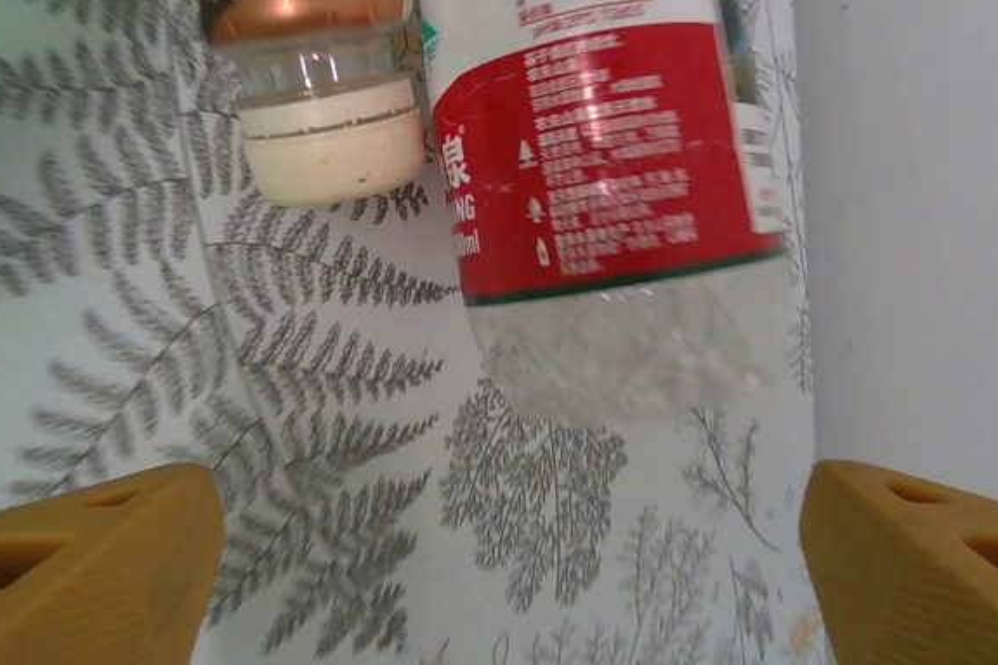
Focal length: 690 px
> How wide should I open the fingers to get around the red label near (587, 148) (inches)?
~1.9 inches
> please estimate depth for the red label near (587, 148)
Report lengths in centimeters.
~10.5 centimeters
